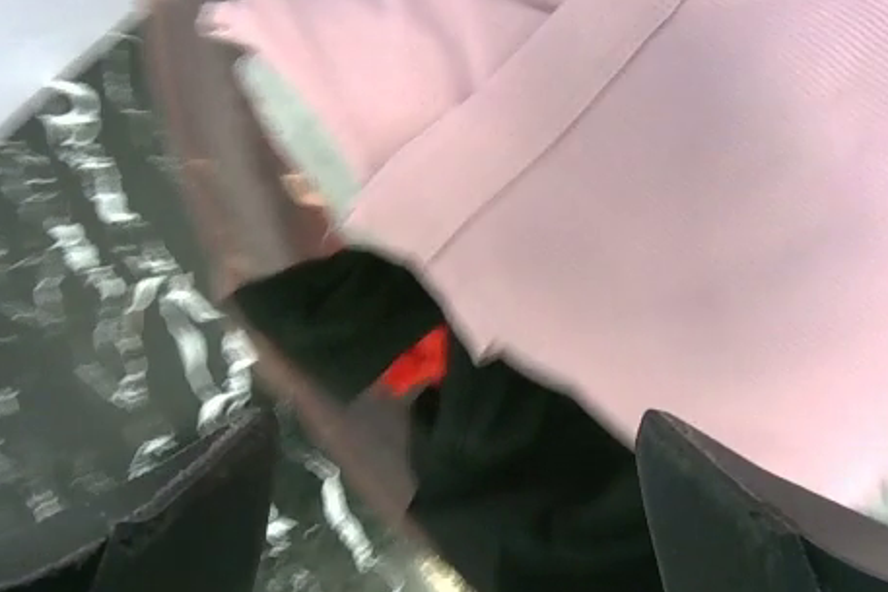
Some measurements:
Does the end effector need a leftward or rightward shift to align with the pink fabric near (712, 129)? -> right
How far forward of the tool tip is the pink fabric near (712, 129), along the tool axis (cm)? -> 8.0 cm
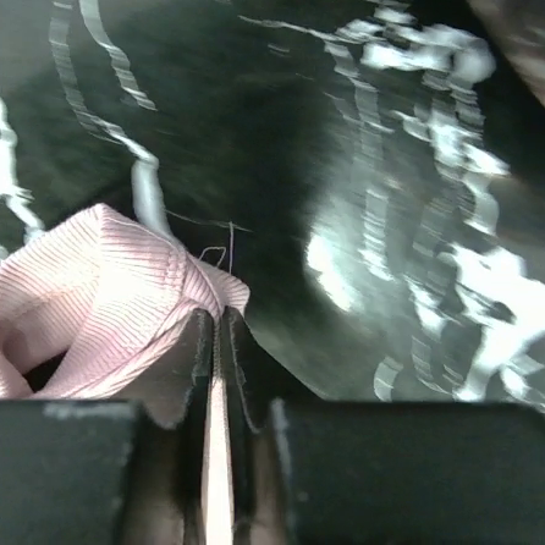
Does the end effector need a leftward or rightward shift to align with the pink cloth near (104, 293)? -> left
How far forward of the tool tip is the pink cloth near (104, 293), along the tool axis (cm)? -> 1.1 cm
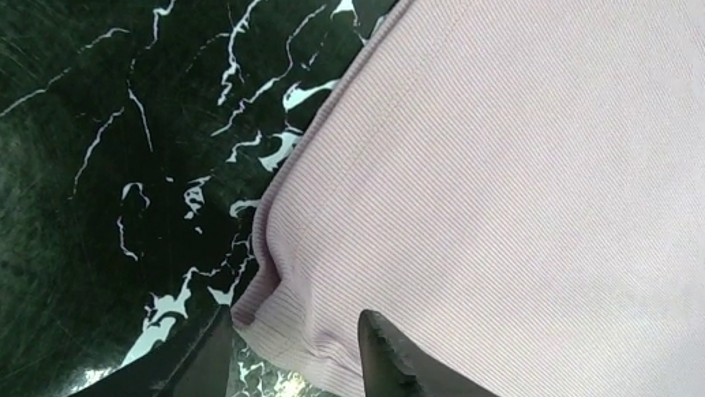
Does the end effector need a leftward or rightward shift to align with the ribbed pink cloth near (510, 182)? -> right
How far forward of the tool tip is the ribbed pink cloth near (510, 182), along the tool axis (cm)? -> 7.7 cm
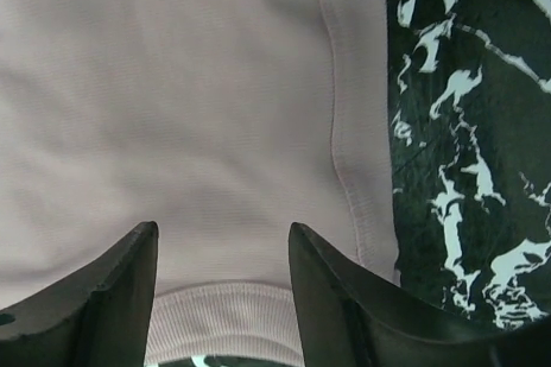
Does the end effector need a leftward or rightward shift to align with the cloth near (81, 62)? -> left
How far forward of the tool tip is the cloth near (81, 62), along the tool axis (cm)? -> 8.0 cm
